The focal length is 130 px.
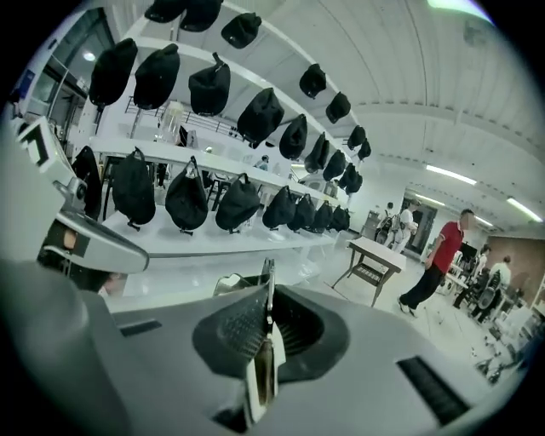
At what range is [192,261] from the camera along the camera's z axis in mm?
1037

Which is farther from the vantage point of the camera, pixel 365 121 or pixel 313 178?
pixel 365 121

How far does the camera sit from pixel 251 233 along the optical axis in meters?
0.84

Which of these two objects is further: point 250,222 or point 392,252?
point 392,252

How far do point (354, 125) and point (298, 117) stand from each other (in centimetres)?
90.9

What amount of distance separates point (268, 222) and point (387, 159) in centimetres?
422.7

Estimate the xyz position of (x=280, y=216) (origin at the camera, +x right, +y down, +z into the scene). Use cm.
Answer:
(3.1, -2.0, 65.4)

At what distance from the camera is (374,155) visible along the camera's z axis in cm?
305.3

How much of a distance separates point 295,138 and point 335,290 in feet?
5.63

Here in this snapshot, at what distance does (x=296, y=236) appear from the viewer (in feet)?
3.60

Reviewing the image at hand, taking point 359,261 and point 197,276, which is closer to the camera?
point 197,276

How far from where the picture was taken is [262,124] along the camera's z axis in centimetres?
44.7

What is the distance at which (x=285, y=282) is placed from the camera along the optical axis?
46.68 inches

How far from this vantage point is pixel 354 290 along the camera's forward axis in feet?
4.92

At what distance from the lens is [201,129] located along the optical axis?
4.66 metres

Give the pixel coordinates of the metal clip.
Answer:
(268,271)

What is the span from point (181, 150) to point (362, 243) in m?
1.84

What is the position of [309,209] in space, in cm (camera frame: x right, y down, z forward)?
(21.8, -7.3, 78.5)
